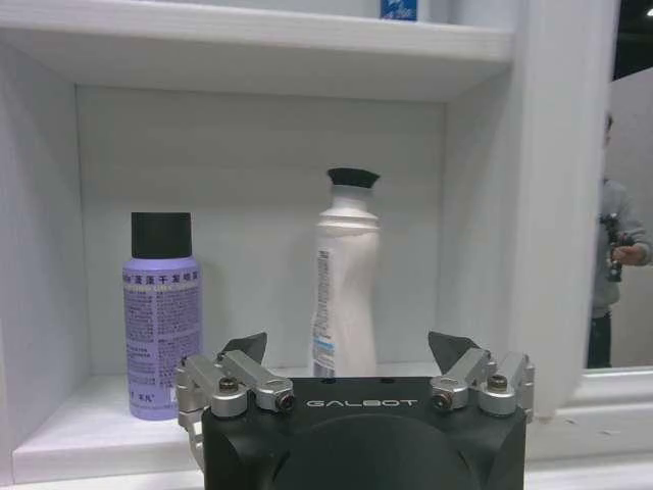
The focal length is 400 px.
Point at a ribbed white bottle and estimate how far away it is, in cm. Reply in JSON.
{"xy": [346, 277], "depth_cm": 23.2}
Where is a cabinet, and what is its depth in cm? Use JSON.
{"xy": [256, 35], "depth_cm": 19.7}
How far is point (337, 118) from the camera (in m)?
0.299
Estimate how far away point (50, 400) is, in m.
0.236
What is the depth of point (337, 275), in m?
0.232
